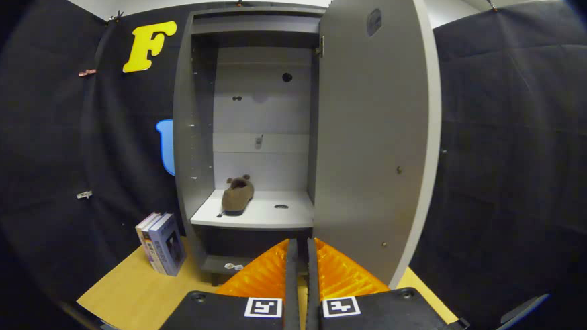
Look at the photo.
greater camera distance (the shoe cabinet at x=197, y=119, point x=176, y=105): the shoe cabinet at x=197, y=119
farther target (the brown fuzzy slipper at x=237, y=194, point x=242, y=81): point x=242, y=81
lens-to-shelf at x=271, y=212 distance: 63.7 cm
